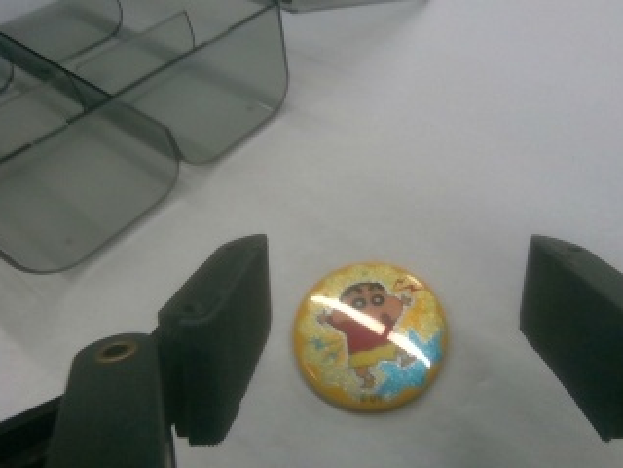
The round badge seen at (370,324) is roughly 4 cm across.
